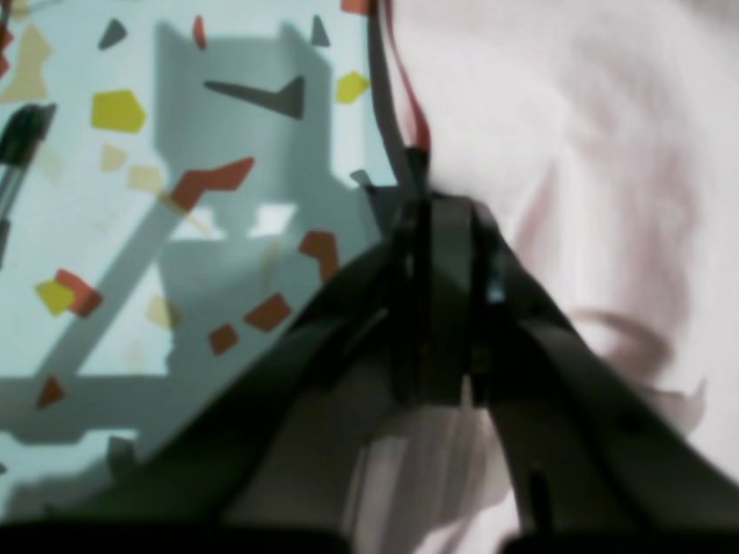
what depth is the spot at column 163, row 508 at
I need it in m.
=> 0.055 meters
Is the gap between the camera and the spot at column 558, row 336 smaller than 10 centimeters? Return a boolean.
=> True
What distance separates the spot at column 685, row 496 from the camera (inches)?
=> 1.9 inches
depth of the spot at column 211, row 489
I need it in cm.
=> 5.6 centimeters
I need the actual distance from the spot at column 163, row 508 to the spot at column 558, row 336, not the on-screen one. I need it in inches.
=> 2.3 inches
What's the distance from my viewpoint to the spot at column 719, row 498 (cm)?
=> 4.8 centimeters
